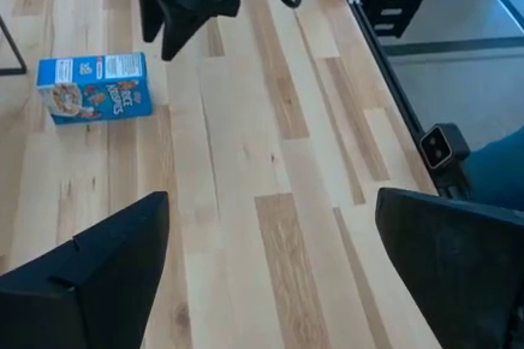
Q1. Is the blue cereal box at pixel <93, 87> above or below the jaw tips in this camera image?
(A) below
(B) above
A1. B

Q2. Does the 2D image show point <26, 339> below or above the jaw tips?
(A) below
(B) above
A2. A

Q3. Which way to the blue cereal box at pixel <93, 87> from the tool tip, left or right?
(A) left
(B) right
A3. A

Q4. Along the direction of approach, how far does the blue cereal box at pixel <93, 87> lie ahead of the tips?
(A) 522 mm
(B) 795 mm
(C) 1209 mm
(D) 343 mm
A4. D

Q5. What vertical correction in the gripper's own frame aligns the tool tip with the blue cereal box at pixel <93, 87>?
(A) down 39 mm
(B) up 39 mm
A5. A

